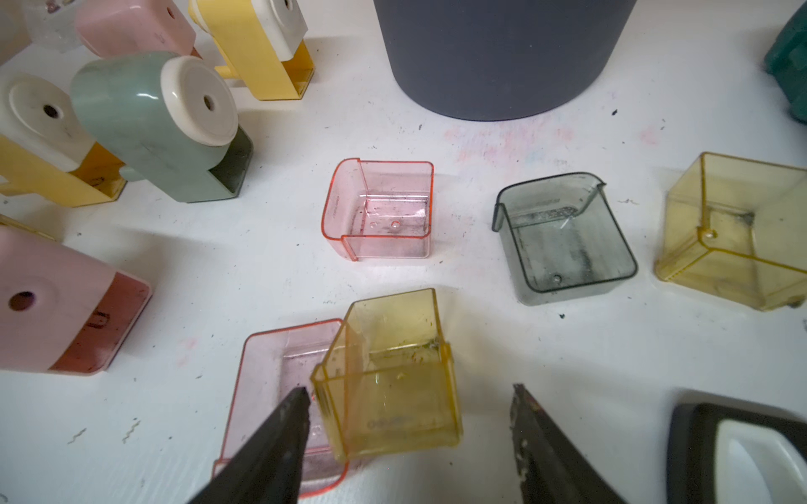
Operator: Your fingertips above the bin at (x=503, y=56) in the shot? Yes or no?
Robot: No
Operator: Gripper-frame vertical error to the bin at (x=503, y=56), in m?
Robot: up by 0.109
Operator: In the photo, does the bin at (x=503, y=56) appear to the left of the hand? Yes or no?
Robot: No
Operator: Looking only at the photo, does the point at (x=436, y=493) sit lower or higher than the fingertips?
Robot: Lower
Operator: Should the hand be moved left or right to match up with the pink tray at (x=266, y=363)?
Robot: left
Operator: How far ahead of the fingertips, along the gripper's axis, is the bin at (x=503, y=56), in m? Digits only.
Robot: 0.146
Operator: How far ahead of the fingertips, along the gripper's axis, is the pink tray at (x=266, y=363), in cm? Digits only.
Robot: 5.3
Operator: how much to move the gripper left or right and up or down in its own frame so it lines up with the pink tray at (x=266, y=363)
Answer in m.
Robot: left by 0.083 and down by 0.039
